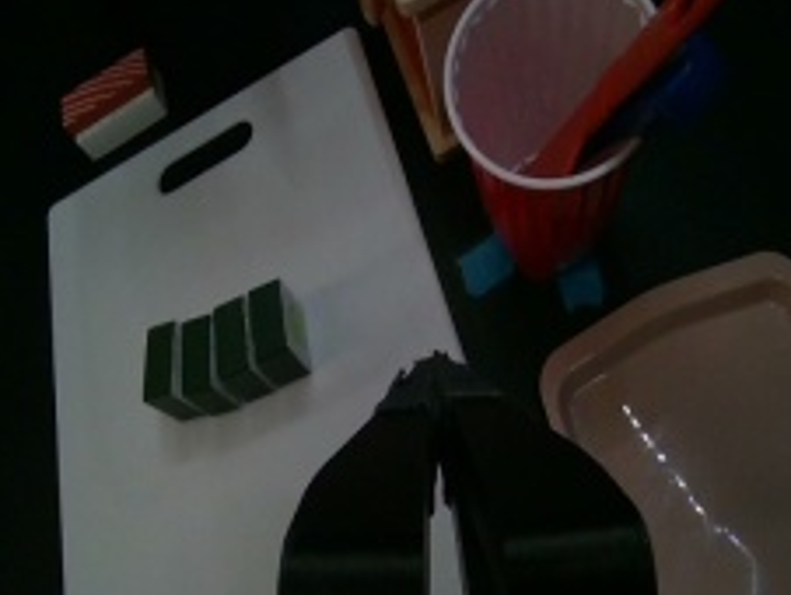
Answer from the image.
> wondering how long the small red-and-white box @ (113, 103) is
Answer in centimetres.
I'd put the small red-and-white box @ (113, 103) at 8.0 cm.
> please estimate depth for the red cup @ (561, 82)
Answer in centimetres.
31.7 cm.
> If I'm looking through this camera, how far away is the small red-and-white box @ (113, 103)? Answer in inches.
17.3 in from the camera.
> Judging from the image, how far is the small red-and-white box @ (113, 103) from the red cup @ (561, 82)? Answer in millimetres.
Roughly 350 mm in a straight line.
